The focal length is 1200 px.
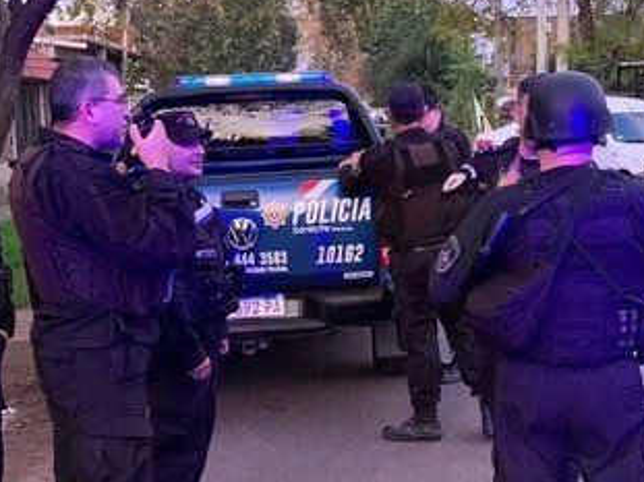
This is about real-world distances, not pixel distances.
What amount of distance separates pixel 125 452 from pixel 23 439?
128 inches

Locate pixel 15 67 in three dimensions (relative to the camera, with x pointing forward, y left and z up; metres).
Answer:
(11.96, 2.98, 1.70)

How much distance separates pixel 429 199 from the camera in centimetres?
602

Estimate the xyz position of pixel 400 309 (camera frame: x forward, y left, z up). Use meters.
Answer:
(6.22, -0.41, -0.36)

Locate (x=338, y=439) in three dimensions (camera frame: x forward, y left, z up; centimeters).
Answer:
(640, -9, -107)

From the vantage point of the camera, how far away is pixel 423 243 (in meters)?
6.04

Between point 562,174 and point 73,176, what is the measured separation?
4.48 ft

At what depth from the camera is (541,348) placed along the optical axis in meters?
3.21

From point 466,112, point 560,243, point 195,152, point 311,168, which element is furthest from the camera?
point 466,112

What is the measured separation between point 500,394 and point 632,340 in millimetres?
396

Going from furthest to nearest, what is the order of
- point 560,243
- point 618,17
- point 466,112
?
point 466,112
point 618,17
point 560,243

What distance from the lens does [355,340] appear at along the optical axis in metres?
9.09

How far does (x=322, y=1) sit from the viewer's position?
28.9 m

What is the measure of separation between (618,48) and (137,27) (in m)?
12.2

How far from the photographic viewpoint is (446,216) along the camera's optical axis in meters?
5.98

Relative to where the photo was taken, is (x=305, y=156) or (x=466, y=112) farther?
(x=466, y=112)

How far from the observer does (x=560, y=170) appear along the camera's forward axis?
326cm

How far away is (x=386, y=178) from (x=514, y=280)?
9.58ft

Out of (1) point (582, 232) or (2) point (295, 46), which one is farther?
(2) point (295, 46)

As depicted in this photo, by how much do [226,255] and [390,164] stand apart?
4.62 ft

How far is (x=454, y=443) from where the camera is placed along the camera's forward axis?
621 cm

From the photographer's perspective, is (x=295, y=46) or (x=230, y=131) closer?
(x=230, y=131)

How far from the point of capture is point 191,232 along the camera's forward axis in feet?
11.4
